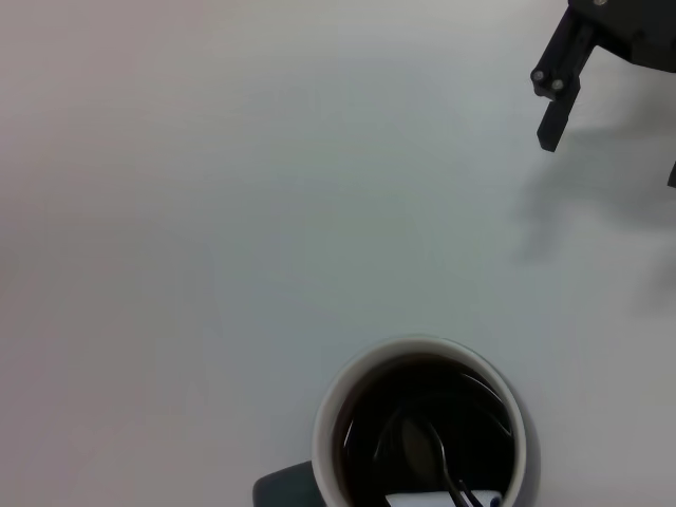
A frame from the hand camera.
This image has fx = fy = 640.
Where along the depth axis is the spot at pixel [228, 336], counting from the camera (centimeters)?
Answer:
36.6 centimeters
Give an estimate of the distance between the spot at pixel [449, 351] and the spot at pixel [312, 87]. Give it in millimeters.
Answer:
223 millimeters
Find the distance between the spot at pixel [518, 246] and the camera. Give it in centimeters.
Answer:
34.2 centimeters
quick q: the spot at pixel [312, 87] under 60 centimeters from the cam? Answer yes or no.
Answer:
yes
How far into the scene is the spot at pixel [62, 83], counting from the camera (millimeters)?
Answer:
466 millimeters
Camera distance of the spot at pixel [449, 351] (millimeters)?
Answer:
253 millimeters
